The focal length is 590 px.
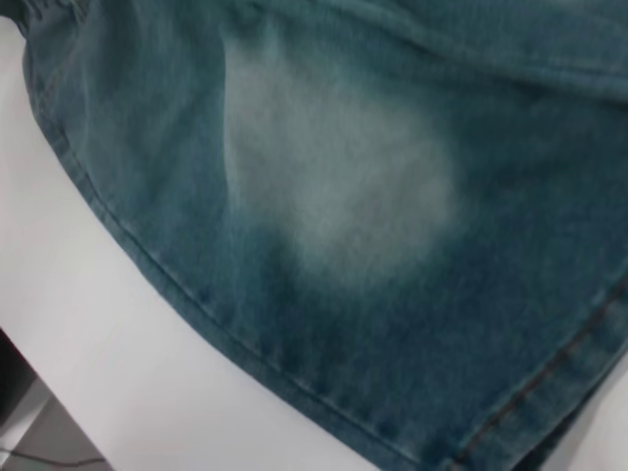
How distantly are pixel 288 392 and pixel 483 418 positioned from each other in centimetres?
8.9

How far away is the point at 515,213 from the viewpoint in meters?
0.248

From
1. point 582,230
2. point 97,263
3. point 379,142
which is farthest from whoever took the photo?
point 97,263

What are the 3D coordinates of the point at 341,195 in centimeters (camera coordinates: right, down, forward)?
(1.1, -2.0, 29.1)

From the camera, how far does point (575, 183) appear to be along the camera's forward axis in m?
0.239

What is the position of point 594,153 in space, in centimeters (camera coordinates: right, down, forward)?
(10.9, -3.3, 23.9)

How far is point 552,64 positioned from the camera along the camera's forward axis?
249mm

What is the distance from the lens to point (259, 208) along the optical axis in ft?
1.019

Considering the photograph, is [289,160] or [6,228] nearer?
[289,160]

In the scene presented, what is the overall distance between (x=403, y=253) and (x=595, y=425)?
0.100 metres

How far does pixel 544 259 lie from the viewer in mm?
237

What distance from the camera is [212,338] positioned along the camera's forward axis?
304 millimetres

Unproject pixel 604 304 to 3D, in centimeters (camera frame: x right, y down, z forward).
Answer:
(10.6, 2.5, 22.3)

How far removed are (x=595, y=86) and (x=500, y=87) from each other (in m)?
0.038

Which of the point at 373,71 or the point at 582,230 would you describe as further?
the point at 373,71

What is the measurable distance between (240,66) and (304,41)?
43 millimetres

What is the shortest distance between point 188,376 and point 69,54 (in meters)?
0.275

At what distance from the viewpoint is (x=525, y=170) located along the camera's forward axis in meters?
0.250

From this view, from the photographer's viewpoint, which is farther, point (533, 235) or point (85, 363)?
point (85, 363)

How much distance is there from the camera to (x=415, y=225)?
0.268 metres

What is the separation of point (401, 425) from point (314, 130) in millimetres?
151

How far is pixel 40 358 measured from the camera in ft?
1.199

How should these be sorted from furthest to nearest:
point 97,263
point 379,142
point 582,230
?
point 97,263, point 379,142, point 582,230
